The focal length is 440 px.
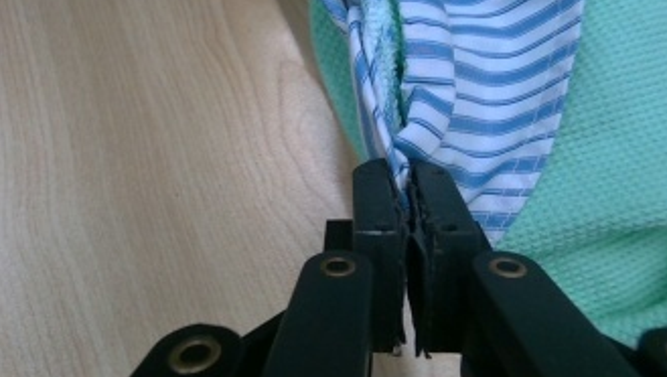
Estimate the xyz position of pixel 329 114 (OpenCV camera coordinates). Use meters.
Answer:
(-0.001, -0.023, 0.138)

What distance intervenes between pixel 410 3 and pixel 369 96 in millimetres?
24

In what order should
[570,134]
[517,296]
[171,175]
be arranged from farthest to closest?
[171,175]
[570,134]
[517,296]

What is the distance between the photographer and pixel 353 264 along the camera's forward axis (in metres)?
0.071

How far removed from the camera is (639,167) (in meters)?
0.121

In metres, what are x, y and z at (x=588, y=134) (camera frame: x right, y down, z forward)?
(0.071, -0.015, 0.117)

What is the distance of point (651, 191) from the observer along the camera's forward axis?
118 millimetres

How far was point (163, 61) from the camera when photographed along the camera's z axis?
0.141 meters

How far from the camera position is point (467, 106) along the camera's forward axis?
0.362 feet

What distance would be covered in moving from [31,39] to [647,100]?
0.192 metres

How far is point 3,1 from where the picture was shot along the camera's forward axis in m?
0.146

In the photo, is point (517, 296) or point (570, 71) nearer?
point (517, 296)

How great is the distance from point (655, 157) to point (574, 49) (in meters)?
0.043

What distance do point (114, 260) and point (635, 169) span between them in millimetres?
147

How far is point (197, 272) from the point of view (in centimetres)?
12.2

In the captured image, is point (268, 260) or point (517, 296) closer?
point (517, 296)

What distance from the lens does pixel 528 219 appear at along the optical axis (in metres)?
0.102

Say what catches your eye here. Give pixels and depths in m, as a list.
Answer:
- striped cloth (499, 37): 0.119 m
- green cloth (639, 159): 0.122 m
